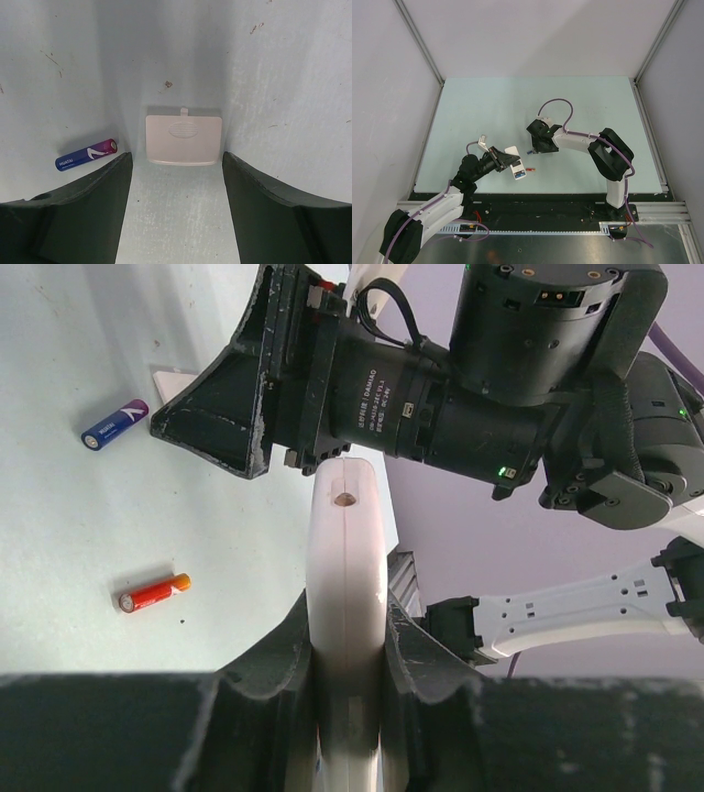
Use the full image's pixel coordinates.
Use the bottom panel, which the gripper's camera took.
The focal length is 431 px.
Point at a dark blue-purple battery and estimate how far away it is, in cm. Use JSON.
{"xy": [115, 424], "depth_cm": 20.9}
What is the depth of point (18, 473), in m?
0.169
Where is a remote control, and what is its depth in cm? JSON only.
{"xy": [347, 549], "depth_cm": 9.3}
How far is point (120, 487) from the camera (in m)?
0.215
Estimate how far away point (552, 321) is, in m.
0.158
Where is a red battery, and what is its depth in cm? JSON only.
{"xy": [154, 592], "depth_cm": 22.0}
